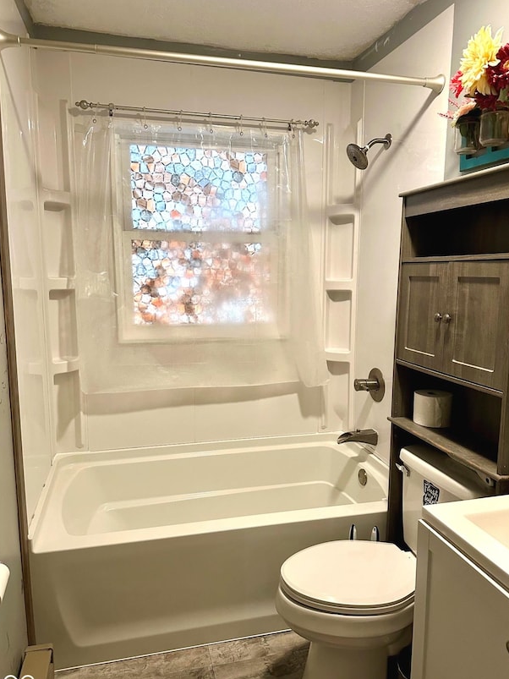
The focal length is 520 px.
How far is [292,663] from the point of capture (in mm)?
1848

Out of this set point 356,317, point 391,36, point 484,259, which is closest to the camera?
point 484,259

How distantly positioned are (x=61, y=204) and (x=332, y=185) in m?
1.34

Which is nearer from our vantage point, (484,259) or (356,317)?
(484,259)

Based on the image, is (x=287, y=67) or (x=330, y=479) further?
(x=330, y=479)

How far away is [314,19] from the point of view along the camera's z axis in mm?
2194

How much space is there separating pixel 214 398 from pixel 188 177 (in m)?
1.11

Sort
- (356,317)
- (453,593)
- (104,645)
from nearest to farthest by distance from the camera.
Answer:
(453,593) → (104,645) → (356,317)

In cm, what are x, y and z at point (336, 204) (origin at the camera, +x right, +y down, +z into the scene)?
(43, -71, 272)

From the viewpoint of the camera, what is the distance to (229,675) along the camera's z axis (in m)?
1.79

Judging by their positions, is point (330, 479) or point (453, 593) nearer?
point (453, 593)

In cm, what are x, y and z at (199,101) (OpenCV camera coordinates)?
(-26, -114, 249)

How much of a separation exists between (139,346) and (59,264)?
0.53 meters

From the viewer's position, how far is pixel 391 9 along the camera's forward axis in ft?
6.89

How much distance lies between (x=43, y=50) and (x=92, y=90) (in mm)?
249

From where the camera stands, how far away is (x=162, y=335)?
254cm

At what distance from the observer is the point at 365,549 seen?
175cm

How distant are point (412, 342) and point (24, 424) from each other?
4.55ft

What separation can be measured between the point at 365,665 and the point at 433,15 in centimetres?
231

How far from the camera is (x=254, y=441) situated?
2720mm

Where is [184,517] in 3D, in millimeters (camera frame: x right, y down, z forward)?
(-344, 875, 2544)

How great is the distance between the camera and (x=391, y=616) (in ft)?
4.80

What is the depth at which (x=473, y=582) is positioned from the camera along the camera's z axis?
1082mm
